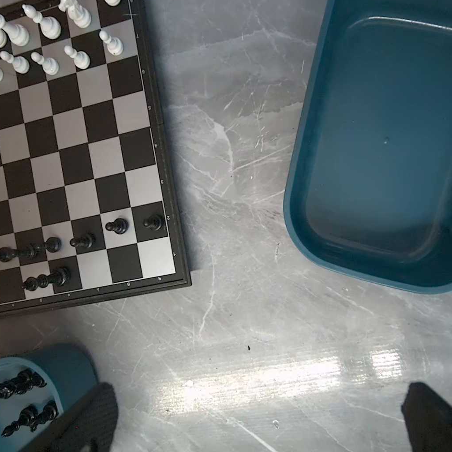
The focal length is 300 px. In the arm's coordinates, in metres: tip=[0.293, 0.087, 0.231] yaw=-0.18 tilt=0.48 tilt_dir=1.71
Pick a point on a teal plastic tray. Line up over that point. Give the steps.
Teal plastic tray: pixel (429, 59)
Going straight down, the gripper lands at: (290, 276)
Gap right in the picture ≈ 0.134 m
Gap up in the picture ≈ 0.200 m
Picture right, in the arm's axes = (cos(yaw), sin(yaw)) = (cos(-0.18), sin(-0.18)) = (0.984, -0.179)
Picture up, in the arm's axes = (-sin(yaw), cos(yaw)) = (0.179, 0.984)
Move = gap right · picture right + gap up · picture up = 0.134 · (0.984, -0.179) + 0.200 · (0.179, 0.984) = (0.168, 0.173) m
Goal = tip + move = (0.293, 0.087) + (0.168, 0.173) = (0.461, 0.260) m
Distance to move = √(0.168² + 0.173²) = 0.241 m
Already lined up (within 0.02 m)? 0.241 ≥ 0.02, so no
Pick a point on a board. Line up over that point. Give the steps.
Board: pixel (38, 158)
Going straight down, the gripper lands at: (290, 276)
Gap right in the picture ≈ -0.273 m
Gap up in the picture ≈ 0.119 m
Picture right, in the arm's axes = (cos(yaw), sin(yaw)) = (cos(-0.18), sin(-0.18)) = (0.984, -0.179)
Picture up, in the arm's axes = (-sin(yaw), cos(yaw)) = (0.179, 0.984)
Move = gap right · picture right + gap up · picture up = -0.273 · (0.984, -0.179) + 0.119 · (0.179, 0.984) = (-0.247, 0.166) m
Goal = tip + move = (0.293, 0.087) + (-0.247, 0.166) = (0.046, 0.253) m
Distance to move = √((-0.247)² + 0.166²) = 0.298 m
Already lined up (within 0.02 m)? 0.298 ≥ 0.02, so no
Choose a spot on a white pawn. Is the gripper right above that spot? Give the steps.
White pawn: pixel (82, 59)
Going straight down, the gripper lands at: (290, 276)
Gap right in the picture ≈ -0.213 m
Gap up in the picture ≈ 0.212 m
Picture right, in the arm's axes = (cos(yaw), sin(yaw)) = (cos(-0.18), sin(-0.18)) = (0.984, -0.179)
Picture up, in the arm's axes = (-sin(yaw), cos(yaw)) = (0.179, 0.984)
Move = gap right · picture right + gap up · picture up = -0.213 · (0.984, -0.179) + 0.212 · (0.179, 0.984) = (-0.172, 0.247) m
Goal = tip + move = (0.293, 0.087) + (-0.172, 0.247) = (0.121, 0.334) m
Distance to move = √((-0.172)² + 0.247²) = 0.301 m
Lined up (within 0.02 m)? 0.301 ≥ 0.02, so no
